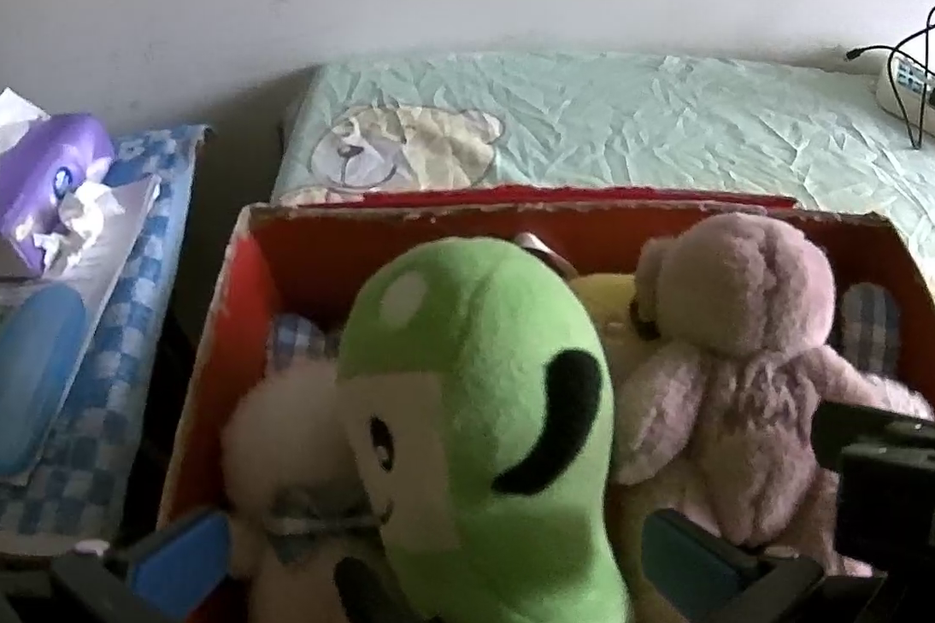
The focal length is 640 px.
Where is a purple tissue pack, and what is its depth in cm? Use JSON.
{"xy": [38, 192], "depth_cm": 42.8}
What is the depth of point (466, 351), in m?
0.146
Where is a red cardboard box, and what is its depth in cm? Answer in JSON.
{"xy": [217, 337], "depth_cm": 22.1}
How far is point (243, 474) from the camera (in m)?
0.209
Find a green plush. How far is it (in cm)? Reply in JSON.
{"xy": [491, 406], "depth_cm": 14.3}
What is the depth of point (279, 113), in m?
0.631
